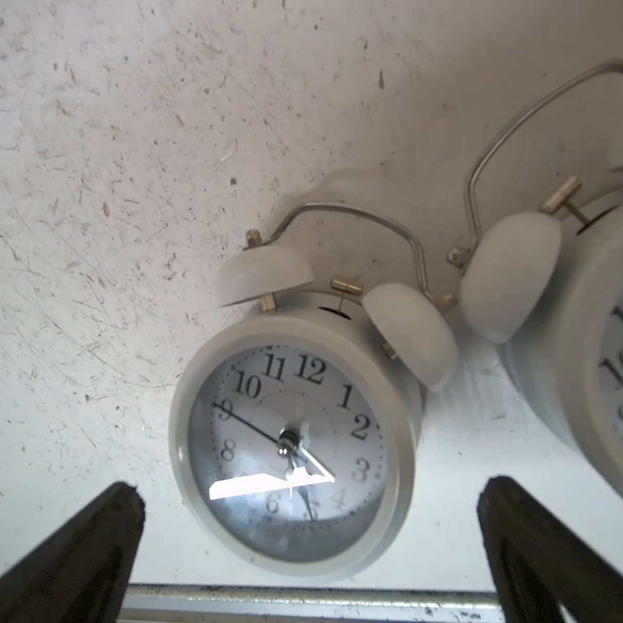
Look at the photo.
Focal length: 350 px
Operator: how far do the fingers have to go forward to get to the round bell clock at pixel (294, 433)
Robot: About 2.5 centimeters, forward only.
